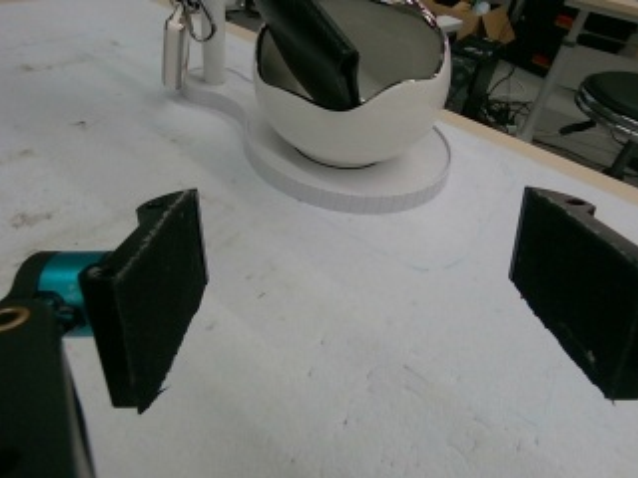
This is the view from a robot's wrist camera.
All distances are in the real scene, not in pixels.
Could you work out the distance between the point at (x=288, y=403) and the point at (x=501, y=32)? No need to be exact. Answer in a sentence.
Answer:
The point at (x=501, y=32) lies at a distance from the point at (x=288, y=403) of about 257 cm.
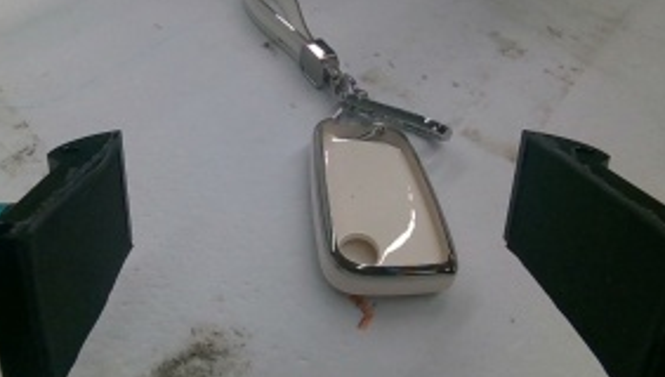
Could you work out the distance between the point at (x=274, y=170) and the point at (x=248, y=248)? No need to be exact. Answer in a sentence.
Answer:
The point at (x=248, y=248) lies at a distance from the point at (x=274, y=170) of about 3 cm.
